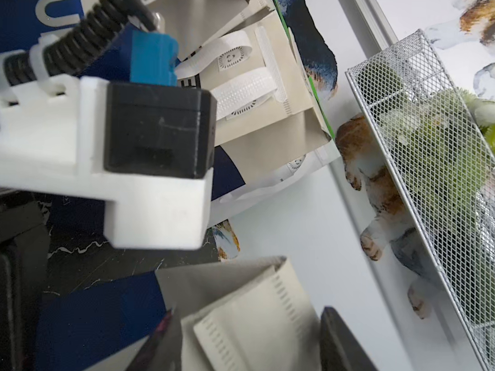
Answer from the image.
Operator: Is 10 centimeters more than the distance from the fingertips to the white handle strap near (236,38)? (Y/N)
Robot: N
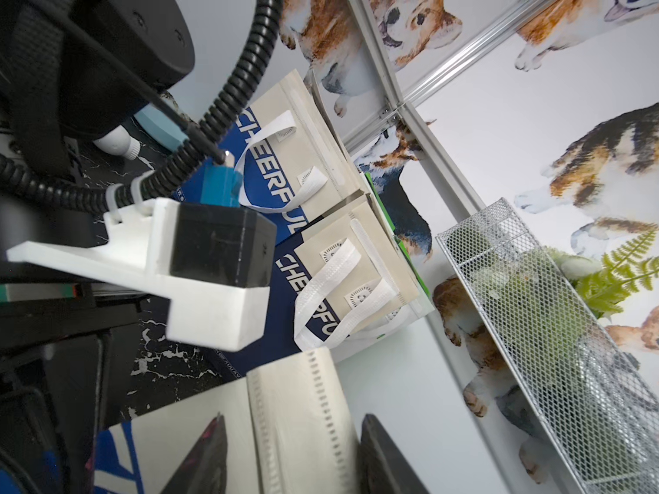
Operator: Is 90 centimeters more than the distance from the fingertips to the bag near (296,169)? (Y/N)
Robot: Y
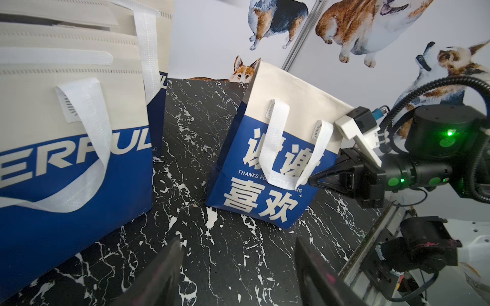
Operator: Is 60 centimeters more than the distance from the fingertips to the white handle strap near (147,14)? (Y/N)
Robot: Y
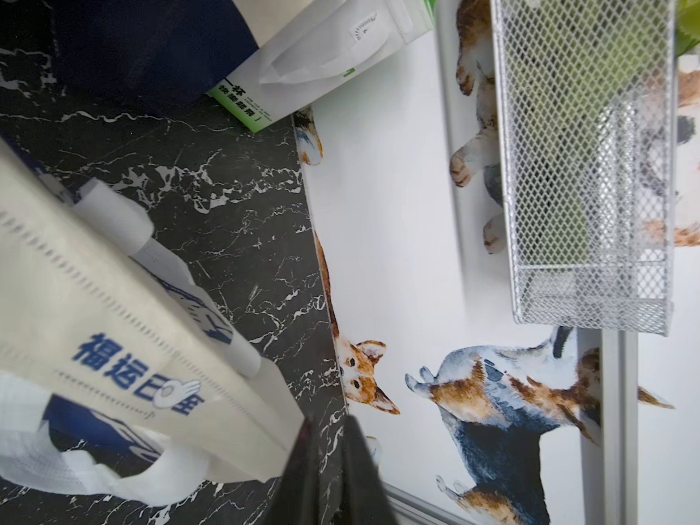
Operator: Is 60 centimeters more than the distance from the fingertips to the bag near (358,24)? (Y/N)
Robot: Y
